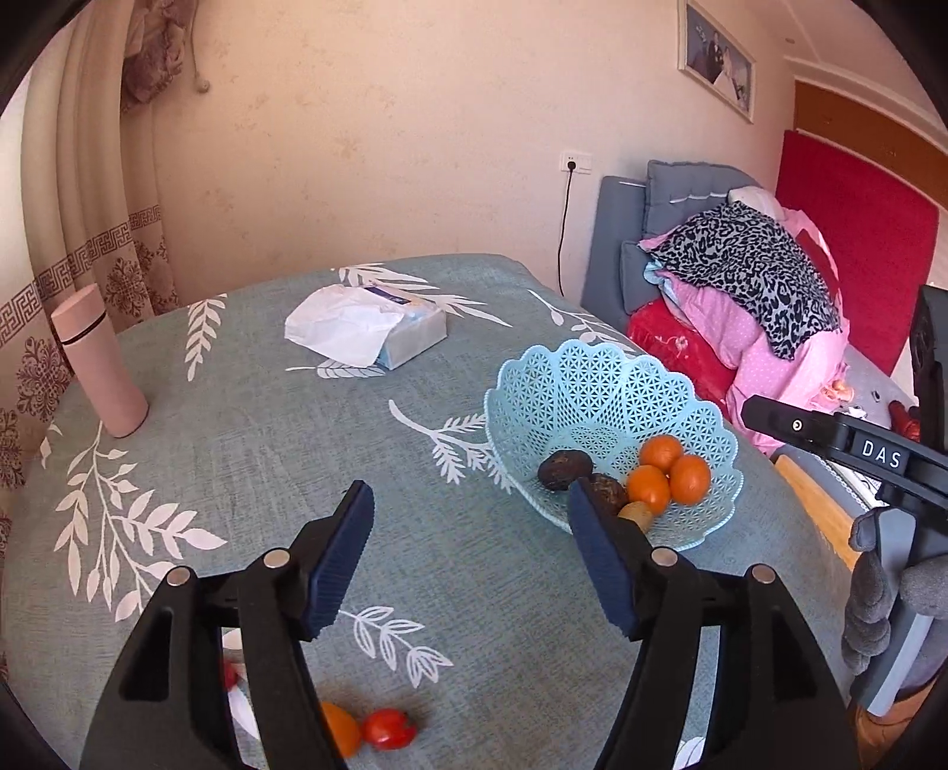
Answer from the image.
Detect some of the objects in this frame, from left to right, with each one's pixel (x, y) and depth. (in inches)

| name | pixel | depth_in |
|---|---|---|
| tissue pack | [423, 325] | 15.1 |
| blue plastic basket | [600, 401] | 13.3 |
| brown potato | [640, 513] | 8.6 |
| orange fruit | [647, 484] | 9.4 |
| orange fruit | [660, 451] | 10.4 |
| orange fruit | [690, 476] | 9.1 |

